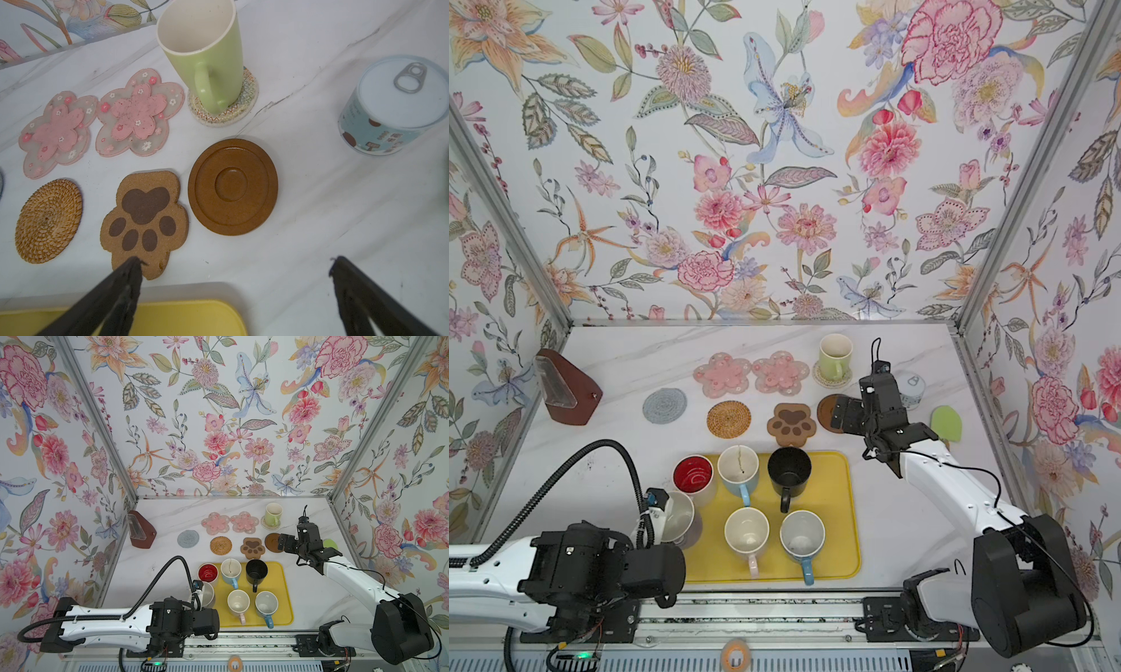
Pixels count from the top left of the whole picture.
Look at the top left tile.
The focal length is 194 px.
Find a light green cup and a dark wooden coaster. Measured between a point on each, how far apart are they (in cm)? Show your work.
Light green cup: at (205, 51), depth ≈ 17.2 cm
Dark wooden coaster: at (233, 186), depth ≈ 23.3 cm
Difference in the image plane ≈ 12.5 cm
Depth difference = 23.3 - 17.2 = 6.1 cm
Straight-line distance = √(difference in the image plane² + depth difference²) = √(12.5² + 6.1²) = 13.9 cm
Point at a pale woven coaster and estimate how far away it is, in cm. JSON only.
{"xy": [246, 111], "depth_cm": 26.4}
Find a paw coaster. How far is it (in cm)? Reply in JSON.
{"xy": [144, 221], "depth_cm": 24.1}
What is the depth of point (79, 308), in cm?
6.3
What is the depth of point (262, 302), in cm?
19.5
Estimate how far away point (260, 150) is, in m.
0.235
